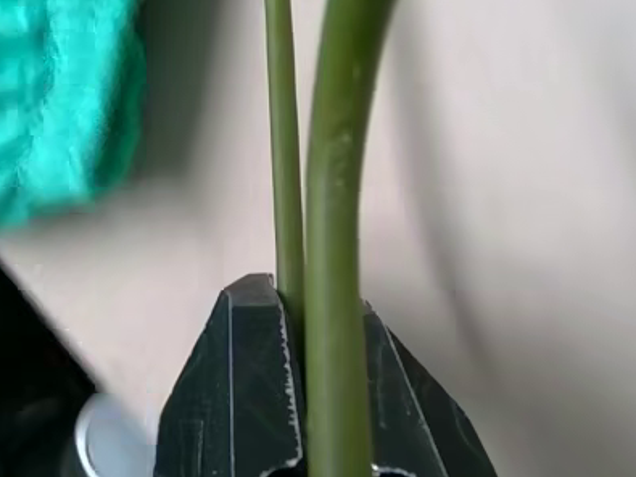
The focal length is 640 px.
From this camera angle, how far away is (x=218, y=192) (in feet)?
0.428

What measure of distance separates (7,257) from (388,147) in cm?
11.3

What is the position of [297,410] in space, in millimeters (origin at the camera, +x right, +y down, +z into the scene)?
(-2, 17, 63)

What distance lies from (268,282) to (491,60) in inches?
2.10

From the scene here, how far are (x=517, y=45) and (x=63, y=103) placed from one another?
3.46 inches

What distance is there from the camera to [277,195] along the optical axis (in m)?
0.097

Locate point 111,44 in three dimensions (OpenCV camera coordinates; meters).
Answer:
(-0.042, -0.039, 0.126)

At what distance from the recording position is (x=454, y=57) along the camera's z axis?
4.38 inches

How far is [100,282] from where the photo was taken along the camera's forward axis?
150 millimetres

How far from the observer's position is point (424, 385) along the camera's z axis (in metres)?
0.074

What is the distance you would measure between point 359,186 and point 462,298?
0.174 ft

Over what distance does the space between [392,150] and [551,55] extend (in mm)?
29

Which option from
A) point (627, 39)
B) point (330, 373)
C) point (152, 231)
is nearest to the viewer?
point (330, 373)

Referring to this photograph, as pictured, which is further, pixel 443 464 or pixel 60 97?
pixel 60 97

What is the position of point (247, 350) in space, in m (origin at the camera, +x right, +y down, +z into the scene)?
(-0.008, 0.012, 0.070)

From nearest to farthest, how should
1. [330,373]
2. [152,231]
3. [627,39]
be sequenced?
1. [330,373]
2. [627,39]
3. [152,231]

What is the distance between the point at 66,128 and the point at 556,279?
0.098m

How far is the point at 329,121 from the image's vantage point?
64 mm

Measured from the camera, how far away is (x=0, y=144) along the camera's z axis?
0.463ft

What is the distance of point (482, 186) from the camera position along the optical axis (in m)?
0.110

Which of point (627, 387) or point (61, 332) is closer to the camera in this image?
point (627, 387)

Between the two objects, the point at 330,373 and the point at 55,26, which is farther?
the point at 55,26

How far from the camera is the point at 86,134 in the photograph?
0.129 m
